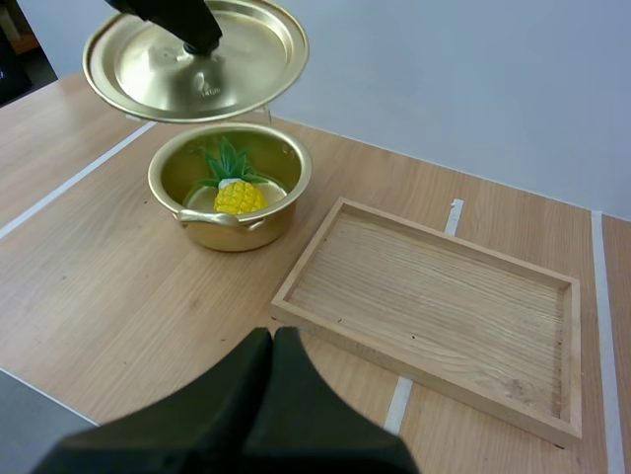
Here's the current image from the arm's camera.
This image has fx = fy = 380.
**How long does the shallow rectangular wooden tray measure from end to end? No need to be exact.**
approximately 260 millimeters

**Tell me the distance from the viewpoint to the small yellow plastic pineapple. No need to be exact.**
approximately 383 millimeters

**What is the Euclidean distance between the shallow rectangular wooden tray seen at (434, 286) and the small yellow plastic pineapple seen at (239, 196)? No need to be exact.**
approximately 215 millimeters

